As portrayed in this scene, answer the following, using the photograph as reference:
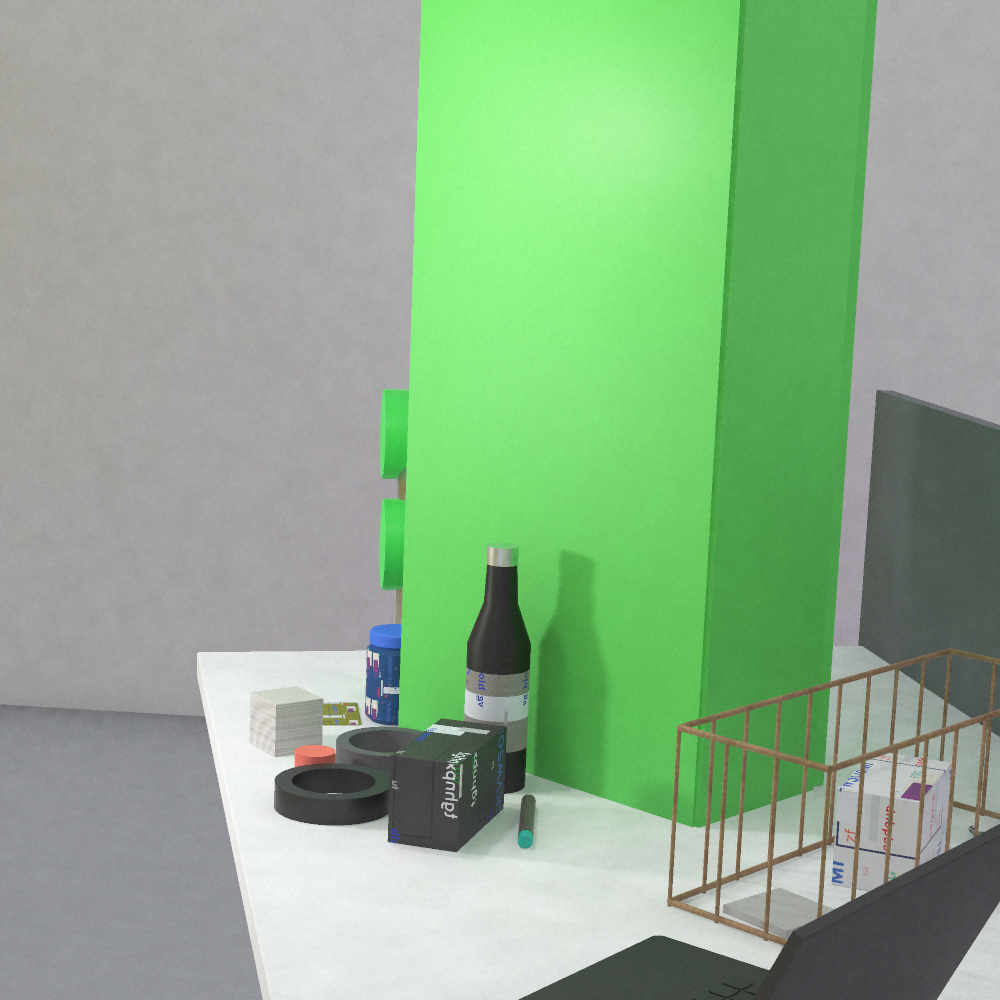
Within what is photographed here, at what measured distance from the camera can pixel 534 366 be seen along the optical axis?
192.2cm

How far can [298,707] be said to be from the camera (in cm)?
200.4

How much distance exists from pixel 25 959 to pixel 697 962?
256.1 cm

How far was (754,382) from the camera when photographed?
1801mm

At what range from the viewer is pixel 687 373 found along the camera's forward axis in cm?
179.4

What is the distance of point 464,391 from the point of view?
1.991 m

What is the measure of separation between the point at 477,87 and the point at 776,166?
32.4cm

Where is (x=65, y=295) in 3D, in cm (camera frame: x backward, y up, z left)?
(-526.7, 52.7, 112.0)

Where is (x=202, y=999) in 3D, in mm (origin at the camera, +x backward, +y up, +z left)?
(-3645, -891, 531)

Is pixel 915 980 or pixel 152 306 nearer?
pixel 915 980

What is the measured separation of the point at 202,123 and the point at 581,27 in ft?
11.377

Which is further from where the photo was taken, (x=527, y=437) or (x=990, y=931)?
(x=527, y=437)

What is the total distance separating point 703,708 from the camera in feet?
5.976

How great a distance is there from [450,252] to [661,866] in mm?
634

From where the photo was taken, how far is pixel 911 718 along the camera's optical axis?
2.230 m

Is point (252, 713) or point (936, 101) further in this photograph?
point (936, 101)

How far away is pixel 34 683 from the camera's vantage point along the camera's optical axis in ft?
17.874

